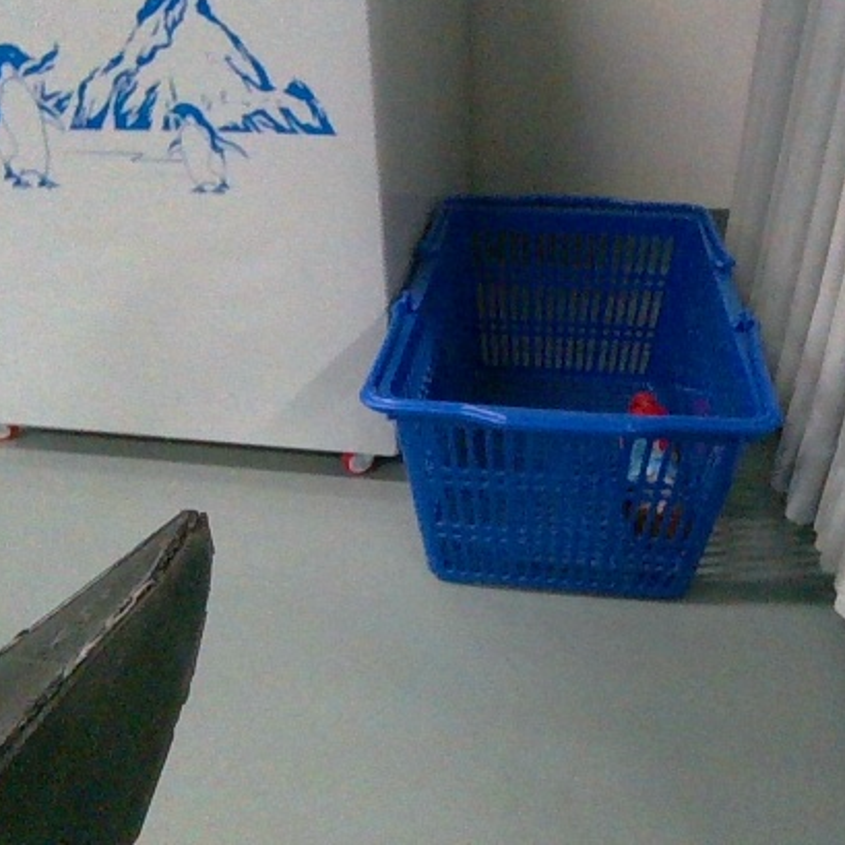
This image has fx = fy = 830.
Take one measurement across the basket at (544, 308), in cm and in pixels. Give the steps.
Physical size ~ 33.1 cm
Edges: (369, 380), (777, 409)
Size in the image = sqrt((777 - 369)**2 + (409 - 380)**2) = 409 px
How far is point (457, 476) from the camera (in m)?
0.746
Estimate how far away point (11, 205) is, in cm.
77.5
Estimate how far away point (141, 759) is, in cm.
8.4
